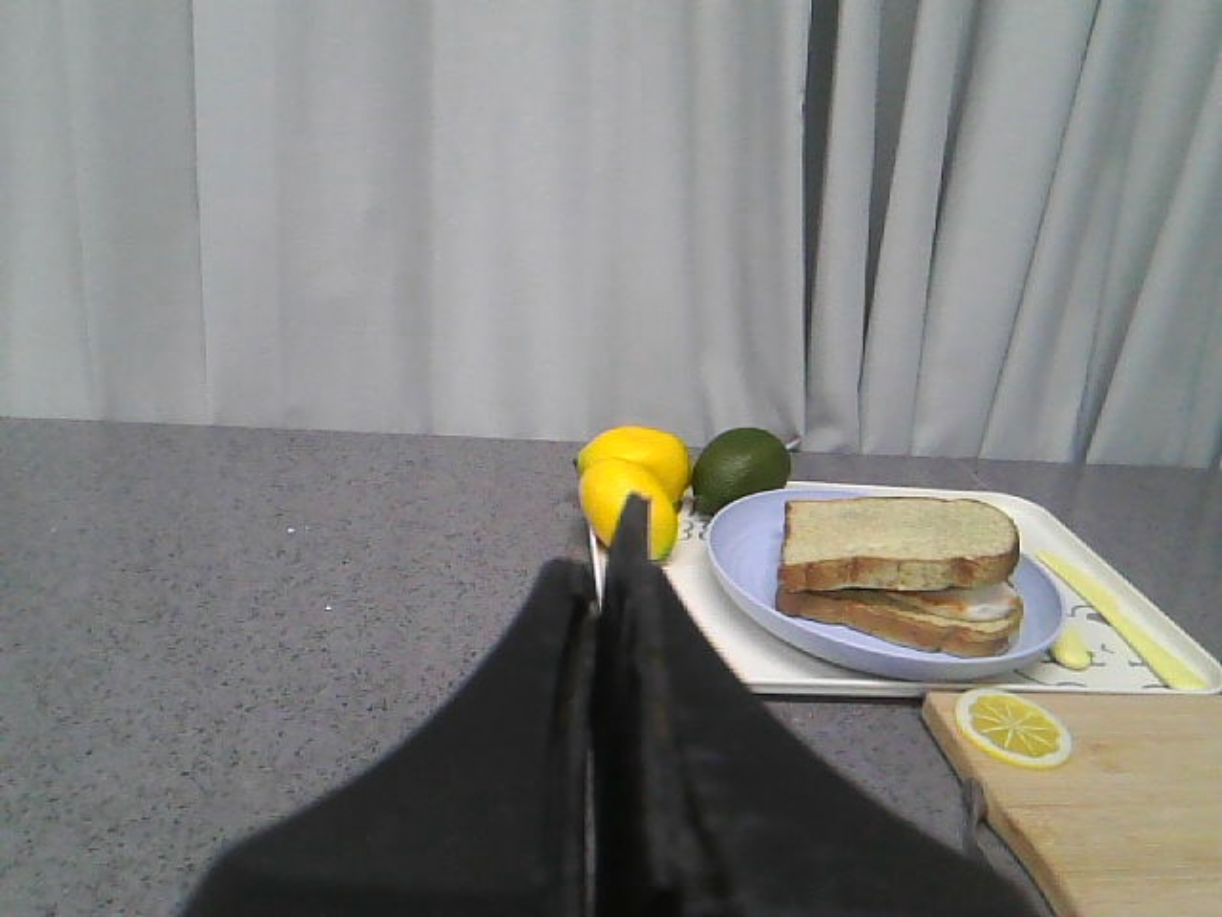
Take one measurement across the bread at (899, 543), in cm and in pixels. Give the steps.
Physical span ~ 13.9 cm
Edge pixels: (783, 545), (1018, 541)
Span in pixels = sqrt((1018 - 783)**2 + (545 - 541)**2) = 235 px
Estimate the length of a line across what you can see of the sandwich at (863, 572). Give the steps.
Physical span ~ 13.4 cm
Edge pixels: (779, 568), (1008, 580)
Span in pixels = sqrt((1008 - 779)**2 + (580 - 568)**2) = 229 px
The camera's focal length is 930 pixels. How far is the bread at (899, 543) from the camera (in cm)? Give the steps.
Distance from the camera = focal length * physical span / span in pixels = 930 * 13.9 / 235 = 55.0 cm
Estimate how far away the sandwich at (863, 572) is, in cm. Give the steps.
Distance from the camera = focal length * physical span / span in pixels = 930 * 13.4 / 229 = 54.4 cm
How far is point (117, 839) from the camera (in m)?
0.397
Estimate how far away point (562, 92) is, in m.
0.738
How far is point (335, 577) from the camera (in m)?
0.599
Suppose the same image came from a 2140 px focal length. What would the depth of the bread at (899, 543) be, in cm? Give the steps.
Distance from the camera = focal length * physical span / span in pixels = 2140 * 13.9 / 235 = 126.6 cm
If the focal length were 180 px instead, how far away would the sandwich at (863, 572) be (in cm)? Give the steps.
Distance from the camera = focal length * physical span / span in pixels = 180 * 13.4 / 229 = 10.5 cm
